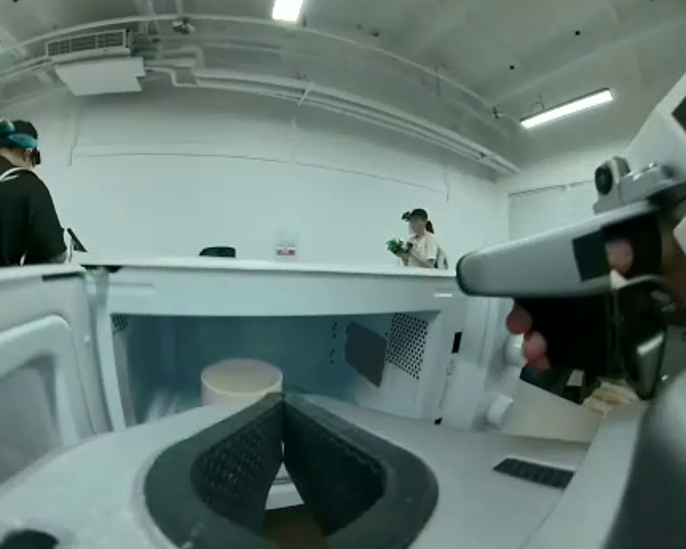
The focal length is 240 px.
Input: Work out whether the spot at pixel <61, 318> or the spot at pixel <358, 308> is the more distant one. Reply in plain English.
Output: The spot at pixel <358, 308> is further away.
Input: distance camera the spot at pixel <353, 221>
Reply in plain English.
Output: I'd estimate 2.88 meters.
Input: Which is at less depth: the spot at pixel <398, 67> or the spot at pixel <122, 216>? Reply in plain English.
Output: The spot at pixel <122, 216>, I think.
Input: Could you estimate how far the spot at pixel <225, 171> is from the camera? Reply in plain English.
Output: The depth is 2.20 meters.
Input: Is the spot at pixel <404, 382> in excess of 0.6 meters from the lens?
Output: No.
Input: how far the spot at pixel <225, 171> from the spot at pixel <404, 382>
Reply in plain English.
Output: They're about 2.61 meters apart.
